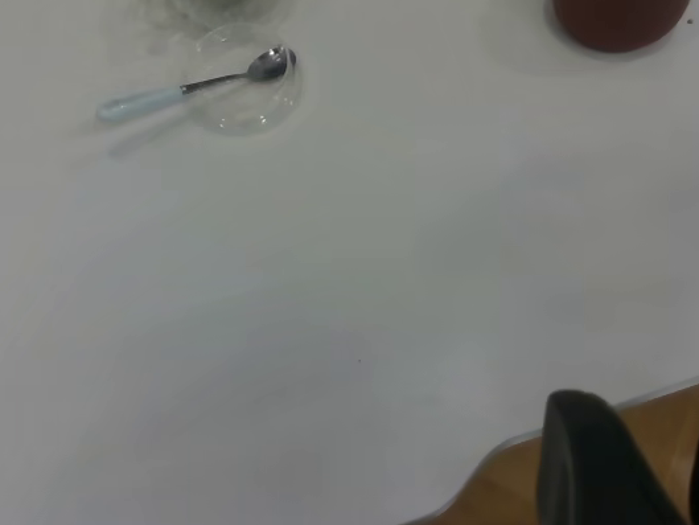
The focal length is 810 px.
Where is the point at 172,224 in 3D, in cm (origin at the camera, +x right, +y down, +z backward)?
(-11.9, -2.6, -54.2)

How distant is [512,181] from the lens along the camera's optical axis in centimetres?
54.3

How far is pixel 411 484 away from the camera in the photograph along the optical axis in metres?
0.46

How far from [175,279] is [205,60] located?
0.584 ft

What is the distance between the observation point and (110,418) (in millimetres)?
487

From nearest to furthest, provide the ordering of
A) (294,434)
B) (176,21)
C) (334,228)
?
(294,434)
(334,228)
(176,21)

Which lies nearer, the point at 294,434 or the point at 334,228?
the point at 294,434

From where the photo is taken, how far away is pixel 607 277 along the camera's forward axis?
510 millimetres

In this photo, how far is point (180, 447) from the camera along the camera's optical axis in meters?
0.48

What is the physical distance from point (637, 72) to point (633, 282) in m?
0.16

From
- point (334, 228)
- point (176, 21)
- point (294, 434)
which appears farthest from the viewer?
point (176, 21)

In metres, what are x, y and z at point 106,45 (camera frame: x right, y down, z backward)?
(-0.183, -0.163, -0.610)

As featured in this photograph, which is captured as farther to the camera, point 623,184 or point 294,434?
point 623,184

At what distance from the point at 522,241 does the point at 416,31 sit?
186 mm

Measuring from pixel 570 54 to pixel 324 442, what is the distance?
32.6cm

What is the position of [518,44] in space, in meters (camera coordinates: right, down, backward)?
(0.123, -0.158, -0.592)

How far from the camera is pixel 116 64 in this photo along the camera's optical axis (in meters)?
0.60

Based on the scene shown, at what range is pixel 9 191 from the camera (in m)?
0.56

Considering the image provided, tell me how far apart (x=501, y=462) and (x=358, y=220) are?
17.7 cm

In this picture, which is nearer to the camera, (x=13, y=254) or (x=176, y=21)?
(x=13, y=254)

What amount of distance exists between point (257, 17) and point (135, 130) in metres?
0.13

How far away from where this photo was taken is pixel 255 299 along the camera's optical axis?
0.52 meters

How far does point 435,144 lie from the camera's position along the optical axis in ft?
1.83
